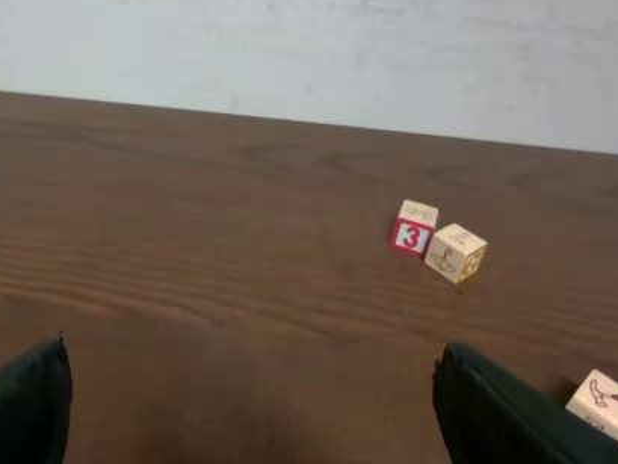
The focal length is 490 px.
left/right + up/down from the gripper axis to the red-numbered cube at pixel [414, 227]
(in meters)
Right by 0.128 m, down by 0.124 m
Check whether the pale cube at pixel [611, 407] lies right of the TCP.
Yes
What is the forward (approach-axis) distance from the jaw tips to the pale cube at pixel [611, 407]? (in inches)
4.2 in
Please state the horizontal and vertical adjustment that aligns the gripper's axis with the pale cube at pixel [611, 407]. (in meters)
Right by 0.187 m, down by 0.139 m
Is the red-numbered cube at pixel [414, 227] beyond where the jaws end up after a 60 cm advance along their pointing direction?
No
